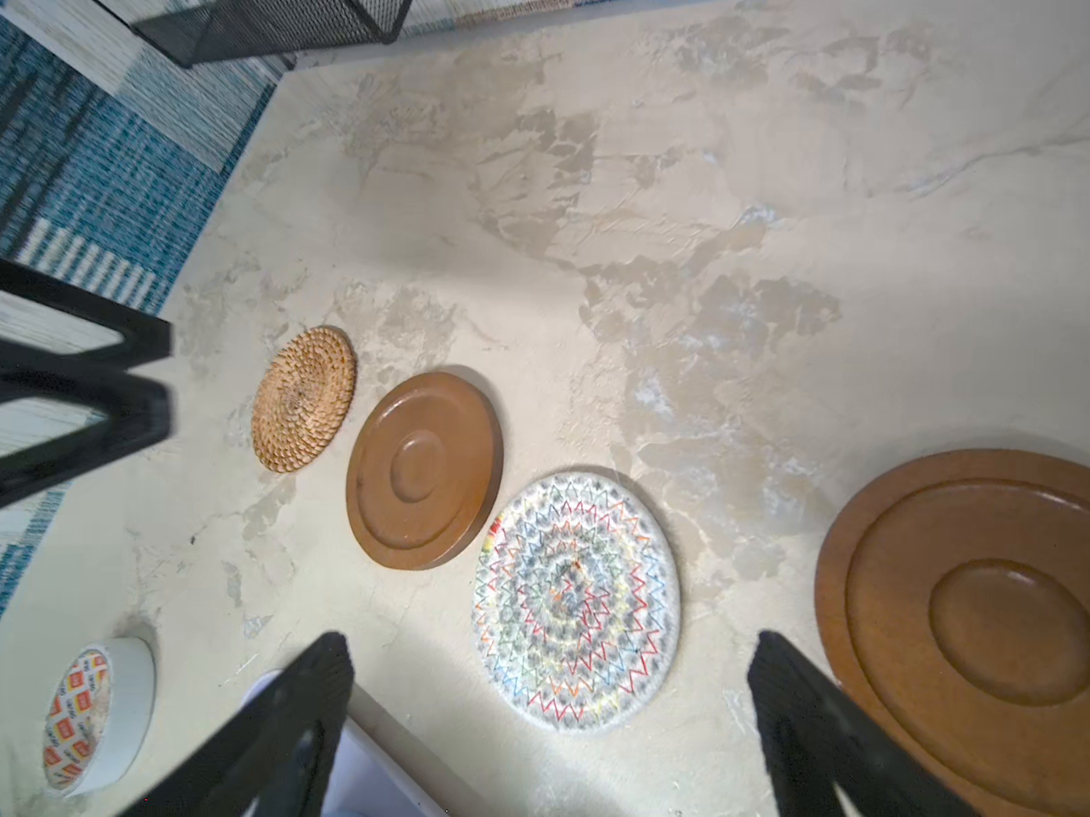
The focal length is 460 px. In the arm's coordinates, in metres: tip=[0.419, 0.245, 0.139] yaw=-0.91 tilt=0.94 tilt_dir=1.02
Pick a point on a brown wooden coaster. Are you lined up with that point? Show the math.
Brown wooden coaster: at (428, 449)
Going straight down, the gripper lands at: (669, 639)
Offset right in the image ≈ -0.137 m
Offset up in the image ≈ 0.093 m
Image right, in the arm's axes = (cos(yaw), sin(yaw)) = (cos(-0.91), sin(-0.91)) = (0.614, -0.790)
Image up, in the arm's axes = (-sin(yaw), cos(yaw)) = (0.790, 0.614)
Move = offset right × image right + offset up × image up = -0.137 × (0.614, -0.790) + 0.093 × (0.790, 0.614) = (-0.011, 0.165) m
Target = tip + move = (0.419, 0.245) + (-0.011, 0.165) = (0.408, 0.410) m
Length of the move = √((-0.011)² + 0.165²) = 0.165 m
Lined up (within 0.02 m)? 0.165 ≥ 0.02, so no
